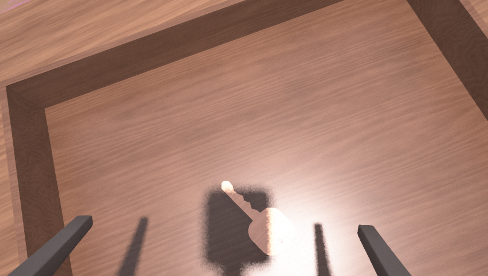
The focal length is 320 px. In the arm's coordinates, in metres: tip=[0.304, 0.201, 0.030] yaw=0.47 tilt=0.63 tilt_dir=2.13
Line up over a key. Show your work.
Key: at (264, 224)
Where the gripper would land if it went straight down: (244, 231)
Error right in the image: about 0.014 m
Error up in the image: about 0.005 m
Image right, in the arm's axes = (cos(yaw), sin(yaw)) = (cos(0.47), sin(0.47)) = (0.892, 0.453)
Image up, in the arm's axes = (-sin(yaw), cos(yaw)) = (-0.453, 0.892)
Move = error right * image right + error up * image up = 0.014 * (0.892, 0.453) + 0.005 * (-0.453, 0.892) = (0.010, 0.011) m
Goal = tip + move = (0.304, 0.201) + (0.010, 0.011) = (0.314, 0.212) m
Distance to move = sqrt(0.010^2 + 0.011^2) = 0.015 m
Lined up already (within 0.02 m)? 0.015 < 0.02, so yes
